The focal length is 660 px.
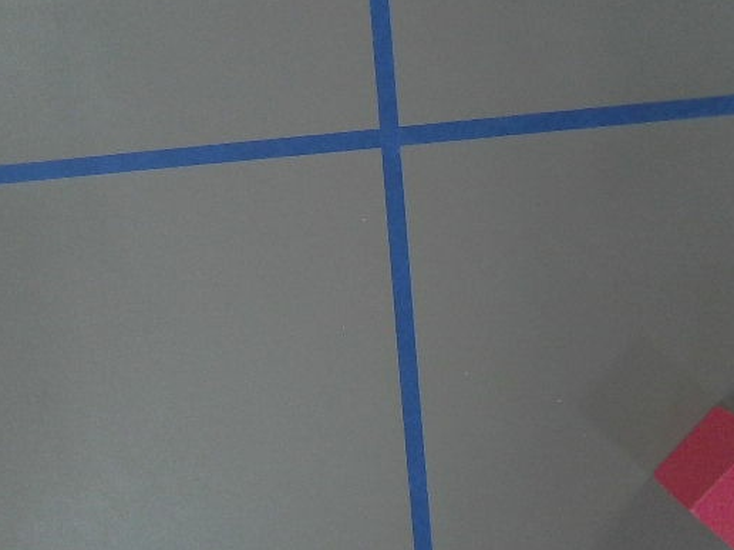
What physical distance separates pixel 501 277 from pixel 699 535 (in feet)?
0.582

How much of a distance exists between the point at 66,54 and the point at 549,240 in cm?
27.8

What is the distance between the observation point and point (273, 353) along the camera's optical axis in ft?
1.190

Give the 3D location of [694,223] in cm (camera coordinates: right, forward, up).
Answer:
(17.1, 34.7, 2.7)

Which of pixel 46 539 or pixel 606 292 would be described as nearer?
pixel 606 292

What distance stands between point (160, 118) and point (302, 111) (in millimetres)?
77

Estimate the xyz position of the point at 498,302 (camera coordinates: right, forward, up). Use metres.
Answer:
(0.070, 0.354, -0.015)

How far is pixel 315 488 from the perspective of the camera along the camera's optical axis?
36.6 cm

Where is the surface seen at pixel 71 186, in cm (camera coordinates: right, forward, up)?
(-16.2, 36.2, 4.8)

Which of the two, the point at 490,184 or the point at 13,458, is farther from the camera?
the point at 13,458

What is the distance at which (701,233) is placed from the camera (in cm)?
34.7

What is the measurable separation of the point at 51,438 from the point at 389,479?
0.635 ft

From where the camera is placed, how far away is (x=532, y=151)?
1.143ft

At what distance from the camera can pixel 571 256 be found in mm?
351

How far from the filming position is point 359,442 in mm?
363

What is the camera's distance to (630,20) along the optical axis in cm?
34.2

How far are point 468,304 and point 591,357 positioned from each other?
0.233 feet

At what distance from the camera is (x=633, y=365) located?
0.353m

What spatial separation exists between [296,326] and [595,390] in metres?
0.165

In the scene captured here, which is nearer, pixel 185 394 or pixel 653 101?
pixel 653 101

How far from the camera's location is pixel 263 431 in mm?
366
